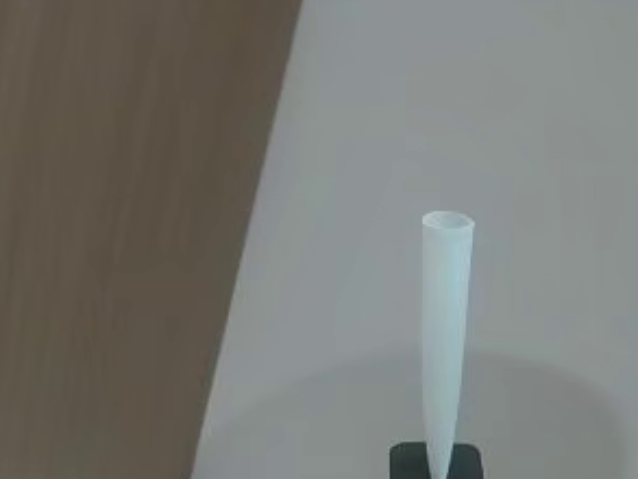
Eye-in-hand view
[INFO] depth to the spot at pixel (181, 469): 80.2 centimeters
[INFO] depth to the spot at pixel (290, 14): 73.6 centimeters
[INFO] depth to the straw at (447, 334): 15.9 centimeters
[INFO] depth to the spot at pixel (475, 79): 68.8 centimeters
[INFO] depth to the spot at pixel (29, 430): 58.4 centimeters
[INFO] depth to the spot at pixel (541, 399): 68.6 centimeters
